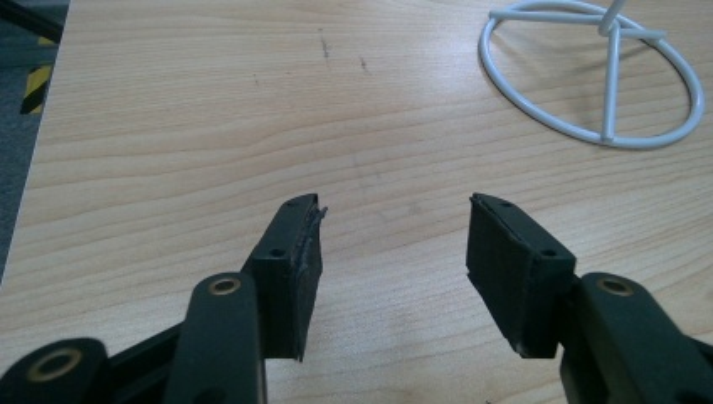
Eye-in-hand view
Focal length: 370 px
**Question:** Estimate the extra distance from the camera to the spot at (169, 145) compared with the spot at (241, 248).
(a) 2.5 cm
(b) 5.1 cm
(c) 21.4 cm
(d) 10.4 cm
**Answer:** a

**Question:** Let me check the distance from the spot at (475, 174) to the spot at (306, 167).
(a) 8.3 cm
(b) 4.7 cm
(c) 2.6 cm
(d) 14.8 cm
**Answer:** a

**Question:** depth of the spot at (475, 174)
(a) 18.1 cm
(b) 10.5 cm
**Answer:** a

